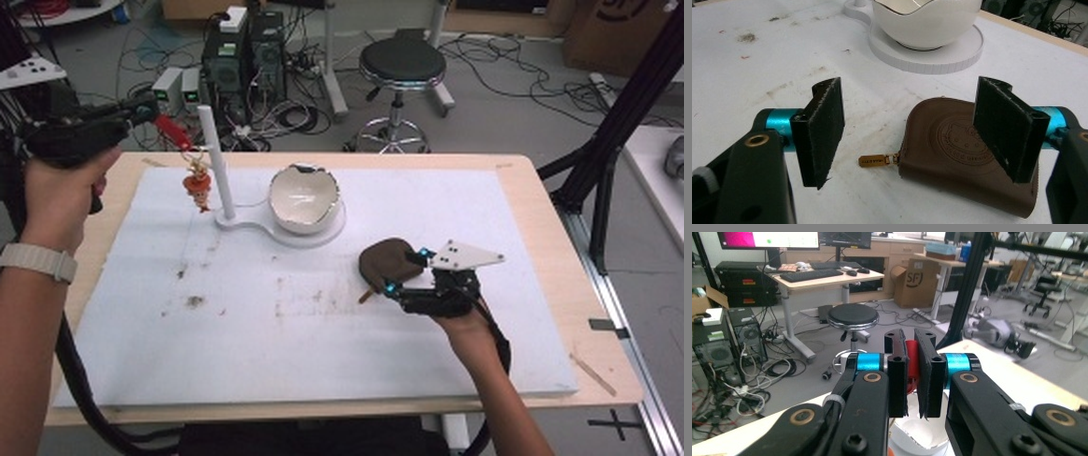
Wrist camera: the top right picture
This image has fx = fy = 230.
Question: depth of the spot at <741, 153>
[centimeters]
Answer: 6.4 cm

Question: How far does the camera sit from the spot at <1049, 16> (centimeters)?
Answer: 148.1 cm

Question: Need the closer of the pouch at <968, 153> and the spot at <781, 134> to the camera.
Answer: the spot at <781, 134>

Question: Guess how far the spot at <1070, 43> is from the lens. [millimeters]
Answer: 348 mm

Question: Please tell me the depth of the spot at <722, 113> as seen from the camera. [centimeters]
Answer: 23.4 cm

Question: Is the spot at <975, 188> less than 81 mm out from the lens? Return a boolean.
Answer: false

